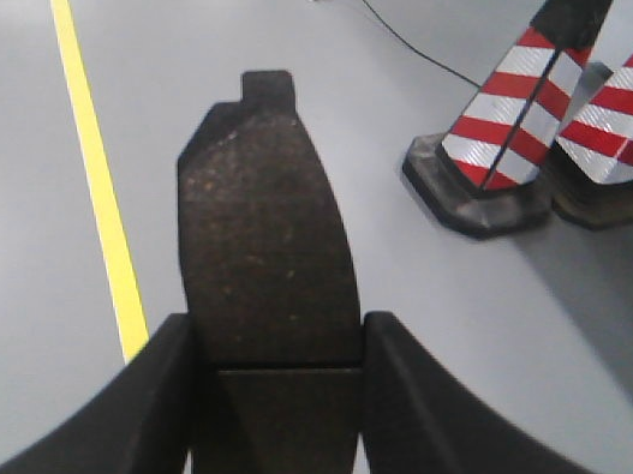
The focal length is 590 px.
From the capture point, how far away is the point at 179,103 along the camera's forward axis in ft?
5.65

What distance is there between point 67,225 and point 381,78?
1185 mm

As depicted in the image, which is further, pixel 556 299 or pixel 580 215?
pixel 580 215

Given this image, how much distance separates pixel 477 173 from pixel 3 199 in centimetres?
118.9

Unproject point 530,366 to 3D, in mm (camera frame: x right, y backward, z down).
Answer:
(482, -1404, 292)

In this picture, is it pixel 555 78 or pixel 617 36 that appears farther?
pixel 617 36

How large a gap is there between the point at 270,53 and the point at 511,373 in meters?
1.27

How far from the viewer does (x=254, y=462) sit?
13.0cm

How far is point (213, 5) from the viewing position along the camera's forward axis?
2124 millimetres

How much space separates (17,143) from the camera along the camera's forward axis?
58.21 inches

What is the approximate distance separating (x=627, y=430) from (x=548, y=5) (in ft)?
3.13

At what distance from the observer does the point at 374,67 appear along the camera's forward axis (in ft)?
6.84

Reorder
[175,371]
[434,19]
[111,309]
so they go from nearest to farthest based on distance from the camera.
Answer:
[175,371] → [111,309] → [434,19]

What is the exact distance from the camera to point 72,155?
1.49 m

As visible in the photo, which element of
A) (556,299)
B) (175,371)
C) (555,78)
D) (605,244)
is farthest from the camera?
(605,244)

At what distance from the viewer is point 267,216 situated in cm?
12.5

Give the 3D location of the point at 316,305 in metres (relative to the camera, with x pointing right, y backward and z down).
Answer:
(0.000, -0.125, 0.014)

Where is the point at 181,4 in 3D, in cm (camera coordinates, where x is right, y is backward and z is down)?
(-48.5, -207.8, -84.1)

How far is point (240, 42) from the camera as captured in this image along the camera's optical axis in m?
2.01

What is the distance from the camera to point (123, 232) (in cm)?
137.5

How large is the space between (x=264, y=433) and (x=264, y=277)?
3.4 cm

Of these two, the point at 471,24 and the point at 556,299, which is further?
the point at 471,24

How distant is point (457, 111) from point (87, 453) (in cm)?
205.4
